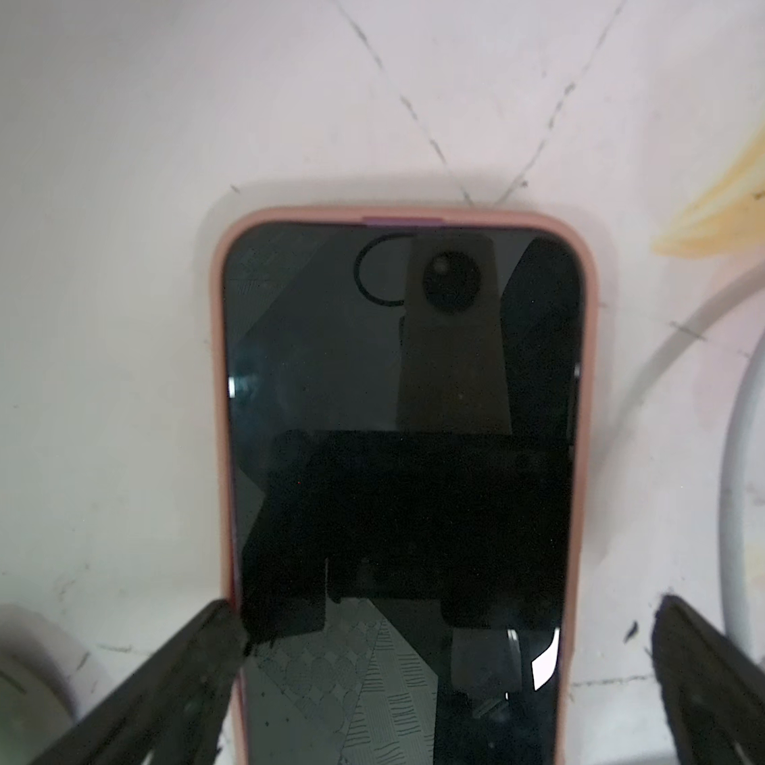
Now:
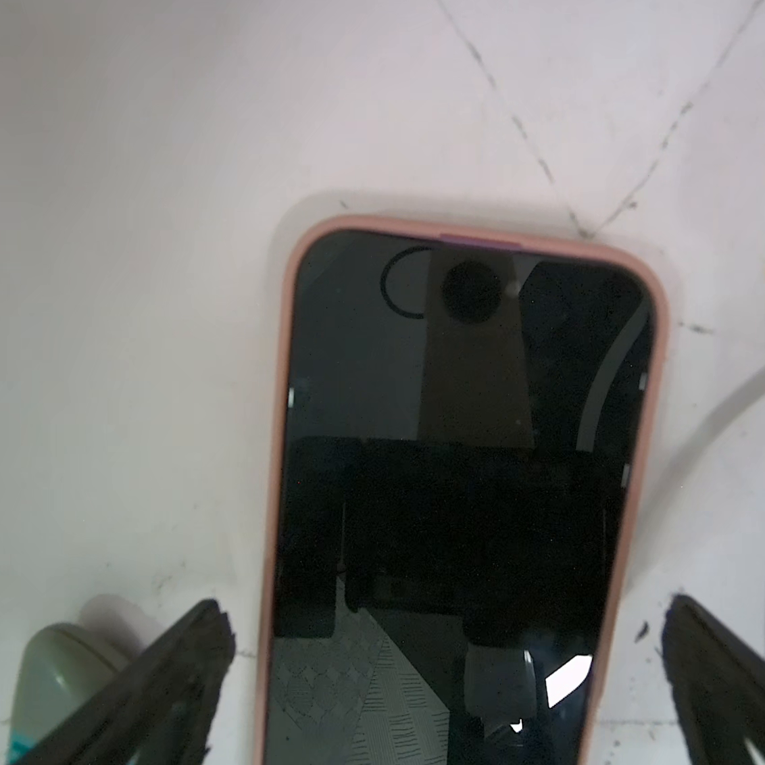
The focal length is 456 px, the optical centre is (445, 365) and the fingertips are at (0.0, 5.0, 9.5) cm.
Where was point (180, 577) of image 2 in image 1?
[84, 580]
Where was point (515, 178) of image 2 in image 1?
[408, 159]
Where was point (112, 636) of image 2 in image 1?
[12, 648]
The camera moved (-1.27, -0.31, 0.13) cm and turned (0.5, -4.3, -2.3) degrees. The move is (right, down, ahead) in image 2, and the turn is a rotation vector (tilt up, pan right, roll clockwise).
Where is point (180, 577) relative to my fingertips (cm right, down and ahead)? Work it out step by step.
Same point in image 1: (84, 580)
Lens distortion: small
With the camera's turn undone = (84, 580) rotated by (-0.5, 4.3, 2.3) degrees = (128, 560)
Shift in x = 128 − 180 = -52 px
Pixels from centre = 128 − 445 = -317 px
Depth = (focal length × move right − pixels from centre × move ahead) / shift = (456 × (-1.27) − (-317) × 0.13) / (-52) = (-579.12 − (-41.21)) / (-52) = -537.91 / (-52) = 10.3 cm
Right of the camera ≈ -6.0 cm
Down from the camera ≈ 4.5 cm
Offset = (right, down, depth) − fingertips = (-6.0, 4.5, 10.3) − (0.0, 5.0, 9.5) = (-6.0, -0.5, 0.8) cm
Between the fingers? no
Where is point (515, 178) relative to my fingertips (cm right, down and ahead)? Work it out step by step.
Same point in image 1: (408, 159)
Lens distortion: small
With the camera's turn undone = (408, 159) rotated by (-0.5, 4.3, 2.3) degrees = (451, 164)
Shift in x = 451 − 515 = -64 px
Pixels from centre = 451 − 445 = 6 px
Depth = (focal length × move right − pixels from centre × move ahead) / shift = (456 × (-1.27) − 6 × 0.13) / (-64) = (-579.12 − 0.78) / (-64) = -579.9 / (-64) = 9.1 cm
Right of the camera ≈ 1.4 cm
Down from the camera ≈ -3.5 cm
Offset = (right, down, depth) − fingertips = (1.4, -3.5, 9.1) − (0.0, 5.0, 9.5) = (1.4, -8.5, -0.4) cm
Between the fingers? no
